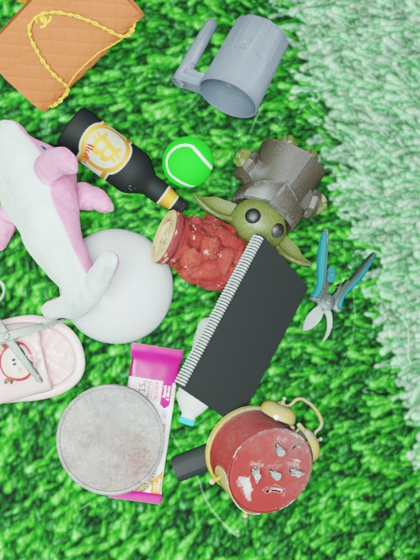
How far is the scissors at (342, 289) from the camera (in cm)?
96.0
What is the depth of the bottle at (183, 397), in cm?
91.0
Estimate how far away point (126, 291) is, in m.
0.883
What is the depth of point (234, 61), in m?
0.900
